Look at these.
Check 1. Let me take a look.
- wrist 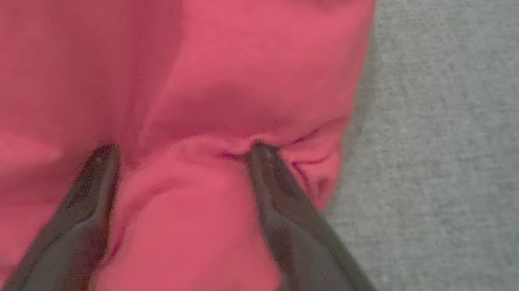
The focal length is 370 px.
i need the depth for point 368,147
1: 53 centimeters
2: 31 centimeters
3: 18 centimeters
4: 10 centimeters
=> 4
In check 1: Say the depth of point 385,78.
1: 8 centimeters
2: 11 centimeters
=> 2
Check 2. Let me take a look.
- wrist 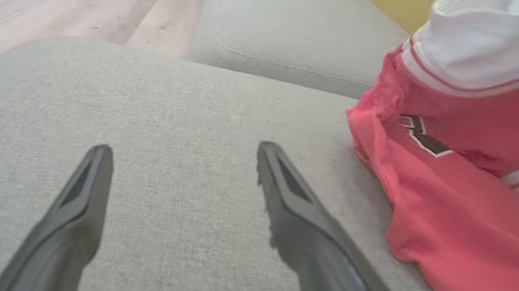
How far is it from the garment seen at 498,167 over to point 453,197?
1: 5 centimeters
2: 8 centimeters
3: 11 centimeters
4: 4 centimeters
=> 2
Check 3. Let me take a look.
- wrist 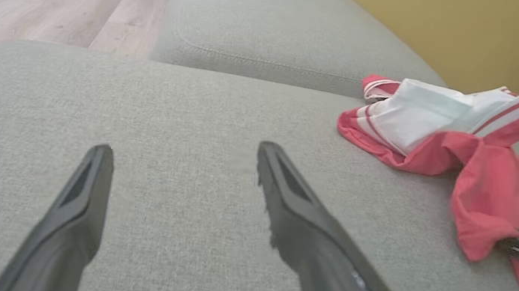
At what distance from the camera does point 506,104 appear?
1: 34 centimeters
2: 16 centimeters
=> 1
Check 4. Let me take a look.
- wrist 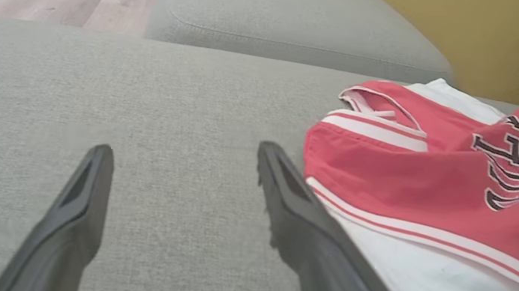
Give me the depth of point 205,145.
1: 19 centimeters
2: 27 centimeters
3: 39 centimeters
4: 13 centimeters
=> 2
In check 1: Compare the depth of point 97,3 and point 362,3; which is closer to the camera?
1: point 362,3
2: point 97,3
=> 2
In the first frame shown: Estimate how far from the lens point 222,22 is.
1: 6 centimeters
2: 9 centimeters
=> 2
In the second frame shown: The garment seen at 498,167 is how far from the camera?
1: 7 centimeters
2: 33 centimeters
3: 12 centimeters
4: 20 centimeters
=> 2
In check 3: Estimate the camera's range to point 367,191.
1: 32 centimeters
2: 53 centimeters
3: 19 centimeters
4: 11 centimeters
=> 1
